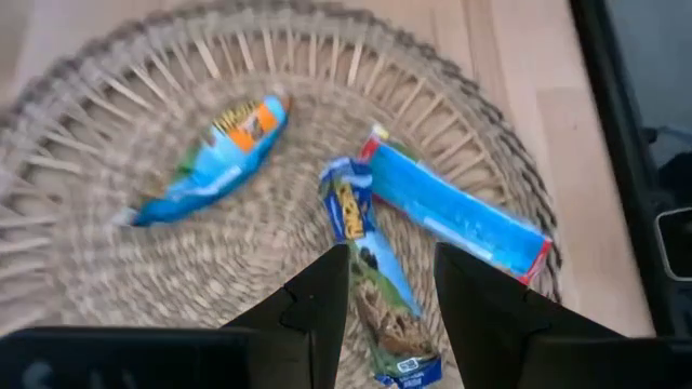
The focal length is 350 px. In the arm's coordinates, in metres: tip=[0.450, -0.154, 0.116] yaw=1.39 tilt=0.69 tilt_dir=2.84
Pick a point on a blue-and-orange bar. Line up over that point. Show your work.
Blue-and-orange bar: pixel (211, 162)
Going straight down, the gripper lands at: (351, 287)
Gap right in the picture ≈ -0.083 m
Gap up in the picture ≈ 0.070 m
Picture right, in the arm's axes = (cos(yaw), sin(yaw)) = (cos(1.39), sin(1.39)) = (0.180, 0.984)
Picture up, in the arm's axes = (-sin(yaw), cos(yaw)) = (-0.984, 0.180)
Move = gap right × picture right + gap up × picture up = -0.083 × (0.180, 0.984) + 0.070 × (-0.984, 0.180) = (-0.084, -0.069) m
New position = tip + move = (0.450, -0.154) + (-0.084, -0.069) = (0.366, -0.223) m
Distance to move = √((-0.084)² + (-0.069)²) = 0.109 m
Lined up before moving (within 0.02 m)? 0.109 ≥ 0.02, so no
